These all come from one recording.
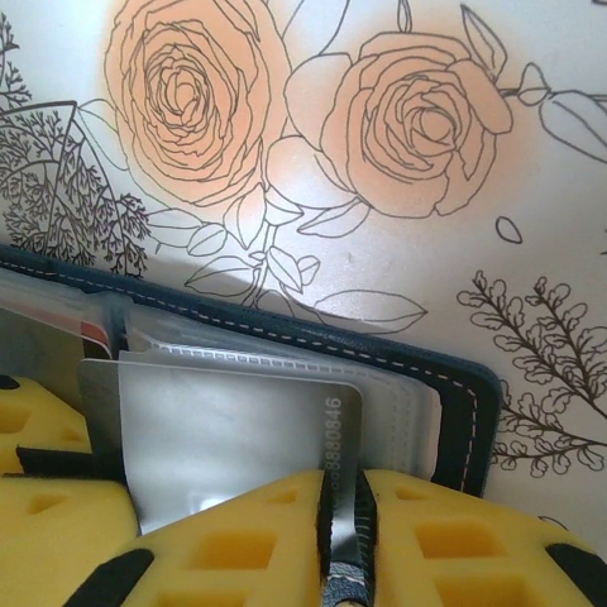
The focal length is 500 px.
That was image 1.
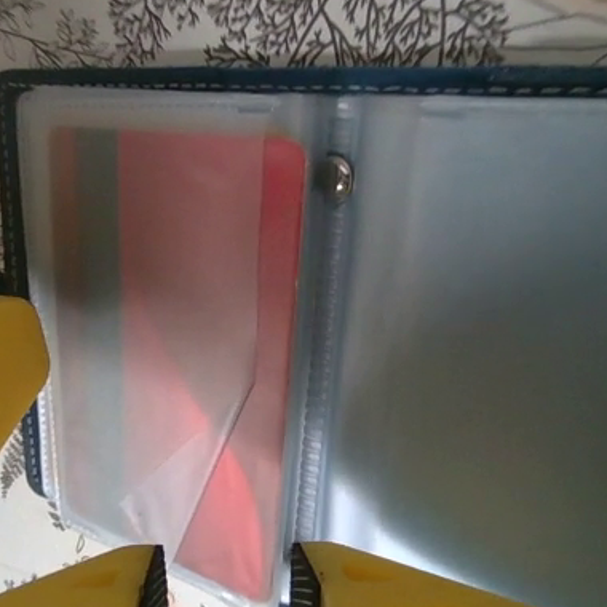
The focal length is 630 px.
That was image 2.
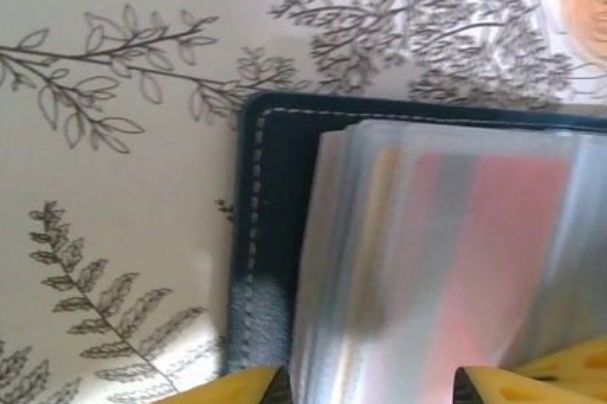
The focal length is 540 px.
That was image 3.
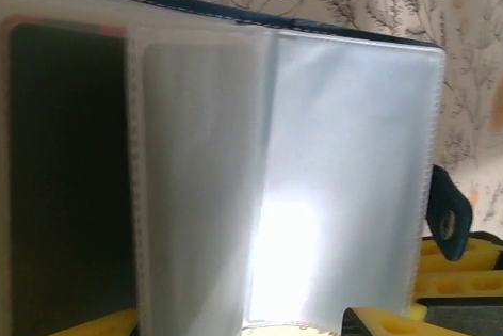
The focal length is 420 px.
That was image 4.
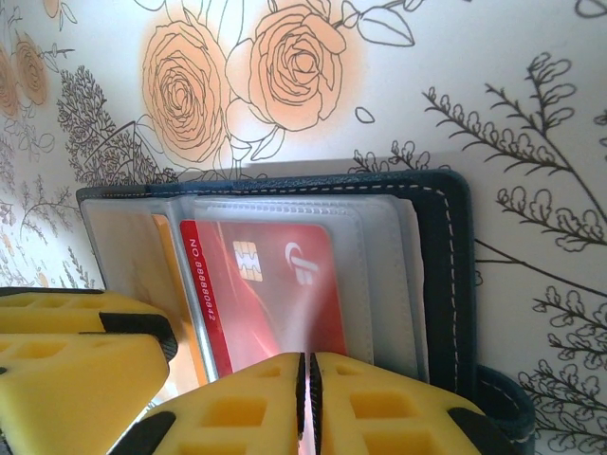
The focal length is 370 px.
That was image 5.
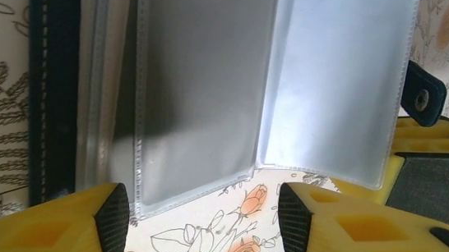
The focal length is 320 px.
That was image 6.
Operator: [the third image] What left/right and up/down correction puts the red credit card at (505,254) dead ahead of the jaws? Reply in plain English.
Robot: To point right at the red credit card at (505,254), I need to shift 0.031m right and 0.004m up.
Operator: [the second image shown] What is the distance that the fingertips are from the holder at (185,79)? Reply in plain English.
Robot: The holder at (185,79) sits 0.081m from the gripper's fingertips.
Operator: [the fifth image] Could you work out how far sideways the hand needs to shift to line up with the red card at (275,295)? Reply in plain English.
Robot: Compared with the fingertips, the red card at (275,295) sits off to the side by 0.009m left.
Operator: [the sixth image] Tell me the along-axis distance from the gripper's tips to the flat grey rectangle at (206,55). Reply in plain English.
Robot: Along the tool axis, the flat grey rectangle at (206,55) sits beyond the tool tip by 0.031m.
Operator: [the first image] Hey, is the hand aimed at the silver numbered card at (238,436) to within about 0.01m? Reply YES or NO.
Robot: NO.
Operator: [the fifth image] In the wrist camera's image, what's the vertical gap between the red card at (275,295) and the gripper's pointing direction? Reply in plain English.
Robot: In the gripper's frame, the red card at (275,295)'s up/down displacement from the approach line is 0.016m up.
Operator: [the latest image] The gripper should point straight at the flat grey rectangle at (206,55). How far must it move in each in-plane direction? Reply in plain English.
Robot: The in-plane displacement between the gripper axis and the flat grey rectangle at (206,55) amounts to 0.001m right and 0.032m up.
